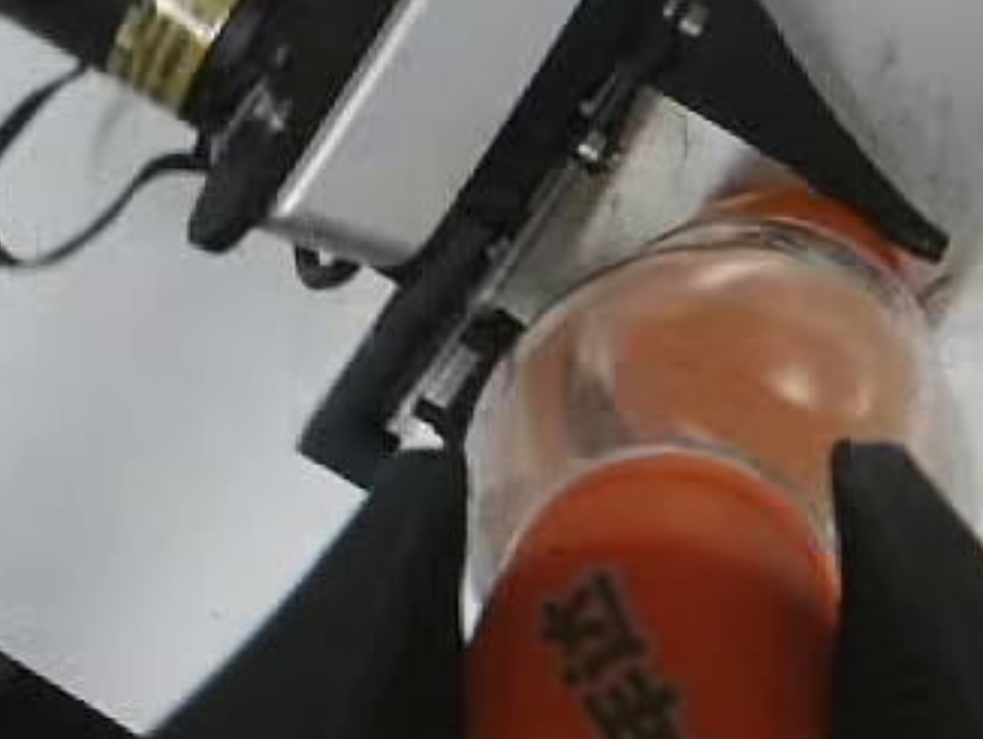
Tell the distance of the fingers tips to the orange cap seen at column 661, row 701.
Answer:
2.0 cm
